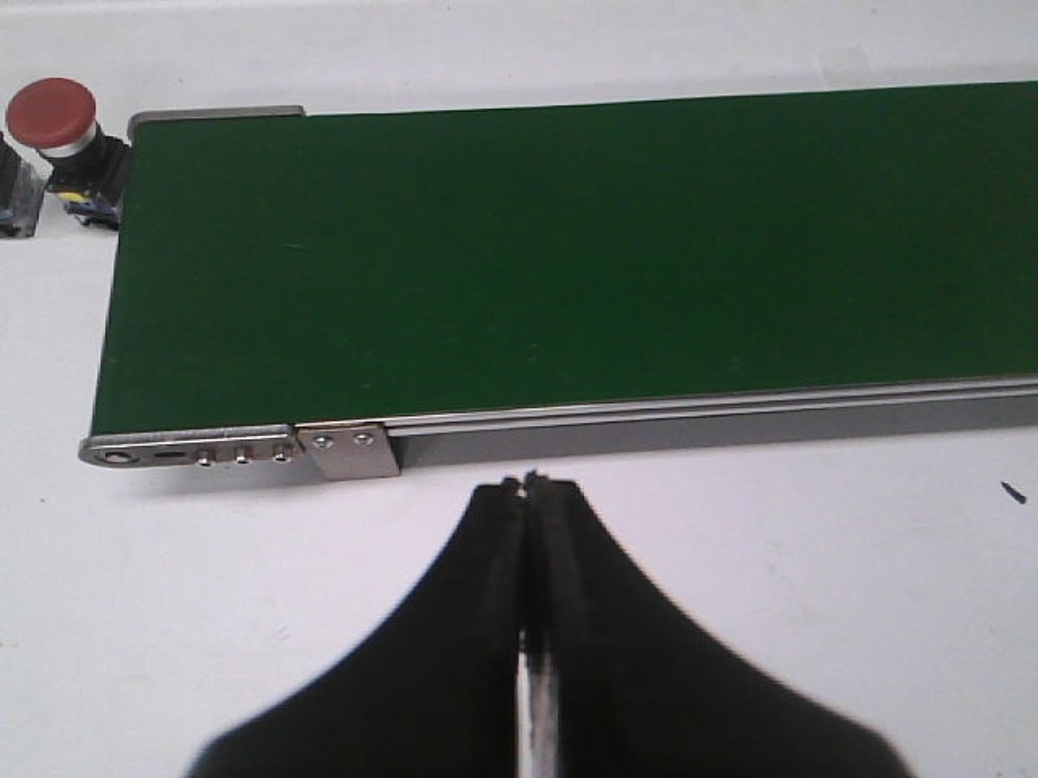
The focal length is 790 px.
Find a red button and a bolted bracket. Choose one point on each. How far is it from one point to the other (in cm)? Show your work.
Red button: pixel (52, 112), depth ≈ 35.8 cm
Bolted bracket: pixel (347, 453), depth ≈ 33.1 cm
Offset in the image plane ≈ 20.2 cm
Depth offset = 35.8 - 33.1 = 2.7 cm
Straight-line distance = √(offset in the image plane² + depth offset²) = √(20.2² + 2.7²) = 20.4 cm
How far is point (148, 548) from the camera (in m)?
0.35
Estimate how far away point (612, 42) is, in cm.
48.2
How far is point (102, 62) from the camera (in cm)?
46.5
